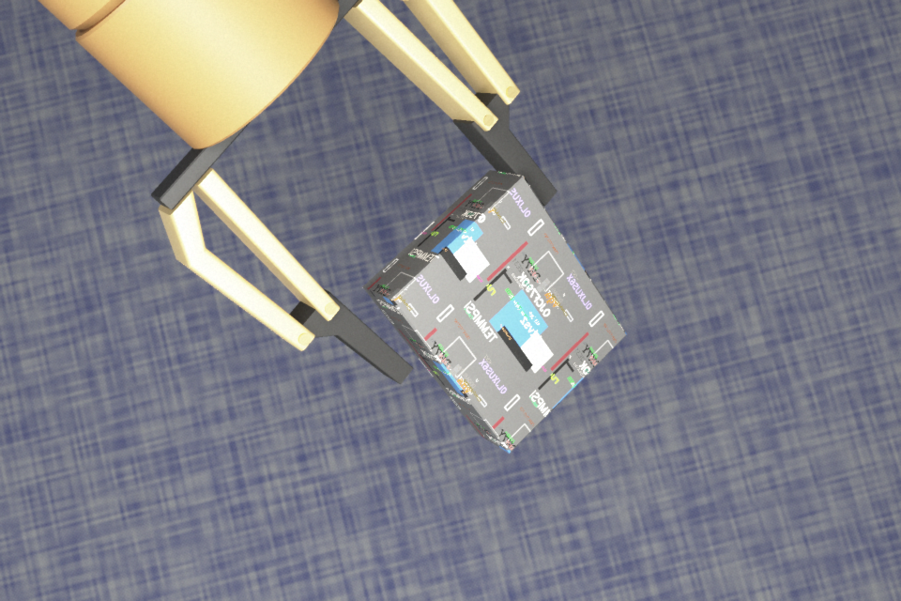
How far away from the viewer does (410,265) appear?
0.429m

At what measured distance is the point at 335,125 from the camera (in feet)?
2.552

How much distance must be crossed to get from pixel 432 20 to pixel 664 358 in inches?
15.89

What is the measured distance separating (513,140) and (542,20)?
0.384 meters

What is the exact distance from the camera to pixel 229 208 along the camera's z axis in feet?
1.251

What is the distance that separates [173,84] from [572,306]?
190 mm

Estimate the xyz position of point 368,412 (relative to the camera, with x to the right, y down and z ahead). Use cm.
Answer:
(-5.7, 7.8, 75.0)

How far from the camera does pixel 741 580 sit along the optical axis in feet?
2.413

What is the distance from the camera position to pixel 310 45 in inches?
14.13

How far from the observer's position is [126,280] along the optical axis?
762 millimetres

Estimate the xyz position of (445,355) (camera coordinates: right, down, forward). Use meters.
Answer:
(-0.002, 0.022, 0.431)

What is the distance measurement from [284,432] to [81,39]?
43.2 centimetres

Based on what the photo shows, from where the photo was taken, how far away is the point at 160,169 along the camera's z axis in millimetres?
773

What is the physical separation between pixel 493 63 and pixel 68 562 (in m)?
0.499

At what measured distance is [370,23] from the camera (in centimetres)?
39.7

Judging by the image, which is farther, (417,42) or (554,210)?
(554,210)

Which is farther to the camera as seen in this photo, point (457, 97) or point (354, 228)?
point (354, 228)

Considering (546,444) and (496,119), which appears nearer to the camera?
(496,119)

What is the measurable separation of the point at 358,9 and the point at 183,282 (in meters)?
0.412

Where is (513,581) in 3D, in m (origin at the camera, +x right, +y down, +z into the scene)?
(0.043, 0.191, 0.735)

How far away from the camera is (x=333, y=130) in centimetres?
77.7
